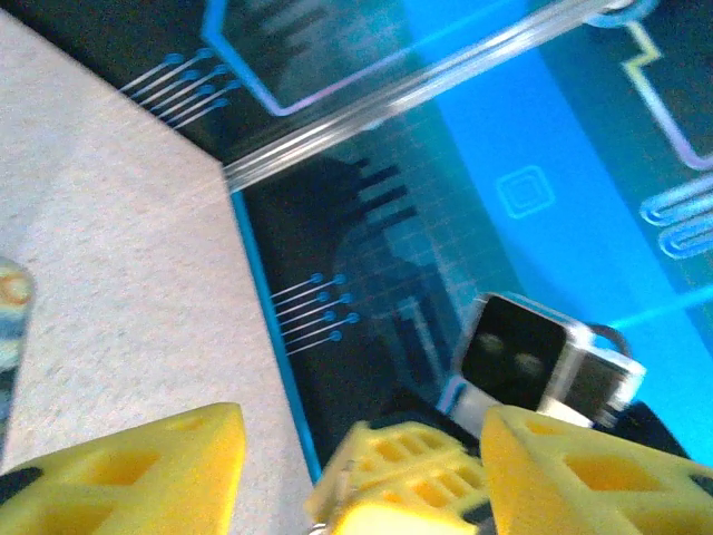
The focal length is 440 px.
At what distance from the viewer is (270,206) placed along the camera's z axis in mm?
844

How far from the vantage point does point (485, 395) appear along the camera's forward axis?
7.22 inches

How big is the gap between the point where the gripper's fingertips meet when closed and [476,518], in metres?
0.060

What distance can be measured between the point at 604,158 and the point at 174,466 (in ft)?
2.514

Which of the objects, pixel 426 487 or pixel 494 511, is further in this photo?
pixel 426 487

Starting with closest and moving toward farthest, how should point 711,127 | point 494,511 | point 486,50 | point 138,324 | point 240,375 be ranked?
point 494,511 → point 138,324 → point 240,375 → point 711,127 → point 486,50

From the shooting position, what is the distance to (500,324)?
18.1 centimetres

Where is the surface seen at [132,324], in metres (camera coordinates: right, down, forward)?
(-0.228, 0.059, 0.438)

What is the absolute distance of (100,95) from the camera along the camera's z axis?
54.2 cm

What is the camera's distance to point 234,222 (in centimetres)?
76.9

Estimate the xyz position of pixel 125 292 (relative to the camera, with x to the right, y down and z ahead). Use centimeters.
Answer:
(-24.0, 2.7, 44.8)

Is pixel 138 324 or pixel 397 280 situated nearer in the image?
pixel 138 324

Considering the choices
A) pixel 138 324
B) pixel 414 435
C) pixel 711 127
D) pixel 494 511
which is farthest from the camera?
pixel 711 127

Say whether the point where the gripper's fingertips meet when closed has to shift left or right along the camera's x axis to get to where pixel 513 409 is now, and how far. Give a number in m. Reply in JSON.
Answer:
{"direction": "right", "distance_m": 0.030}

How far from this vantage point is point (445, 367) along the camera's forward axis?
0.692m

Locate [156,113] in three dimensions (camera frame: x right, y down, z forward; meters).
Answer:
(-0.306, -0.235, 0.658)

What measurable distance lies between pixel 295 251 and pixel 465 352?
0.643 metres

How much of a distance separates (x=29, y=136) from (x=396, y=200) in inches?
20.72

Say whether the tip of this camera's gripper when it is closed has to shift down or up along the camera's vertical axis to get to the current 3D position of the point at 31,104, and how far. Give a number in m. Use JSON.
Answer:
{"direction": "up", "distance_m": 0.196}

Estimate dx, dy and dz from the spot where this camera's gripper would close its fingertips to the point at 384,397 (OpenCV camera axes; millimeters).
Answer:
(45, 179, 617)

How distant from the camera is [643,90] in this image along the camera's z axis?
67.5 cm

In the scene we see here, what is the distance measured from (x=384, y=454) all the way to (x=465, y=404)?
5.7cm

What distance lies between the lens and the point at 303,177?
0.834 metres

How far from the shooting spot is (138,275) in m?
0.476

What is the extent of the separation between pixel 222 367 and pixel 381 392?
0.276 meters

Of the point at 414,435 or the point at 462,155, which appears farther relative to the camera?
the point at 462,155

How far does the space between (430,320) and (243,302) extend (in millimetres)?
303
